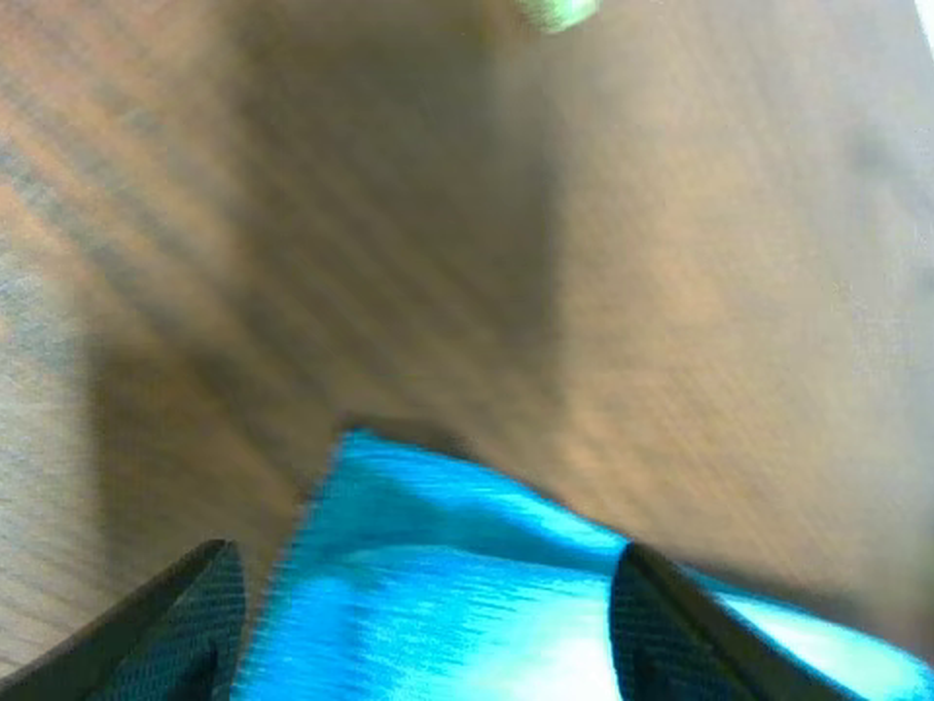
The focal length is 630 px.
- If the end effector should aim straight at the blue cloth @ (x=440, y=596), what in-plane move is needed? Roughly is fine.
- 0 in right, 2 in down.
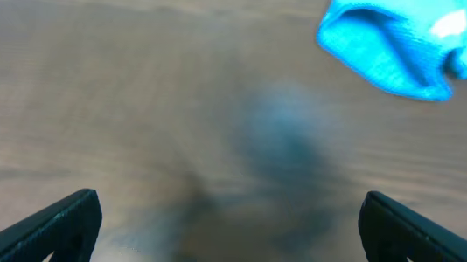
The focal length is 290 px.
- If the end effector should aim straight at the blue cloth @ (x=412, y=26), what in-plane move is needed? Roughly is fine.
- 6 in right, 1 in up.
